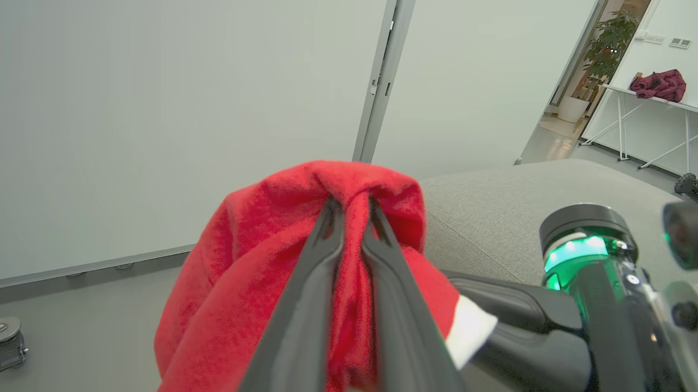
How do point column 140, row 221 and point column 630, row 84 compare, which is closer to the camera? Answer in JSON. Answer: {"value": "point column 140, row 221"}
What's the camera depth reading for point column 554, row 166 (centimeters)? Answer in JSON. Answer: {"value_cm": 89.3}
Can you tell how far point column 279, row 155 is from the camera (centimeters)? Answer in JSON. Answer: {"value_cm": 69.3}
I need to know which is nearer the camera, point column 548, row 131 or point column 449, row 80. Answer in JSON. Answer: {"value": "point column 449, row 80"}
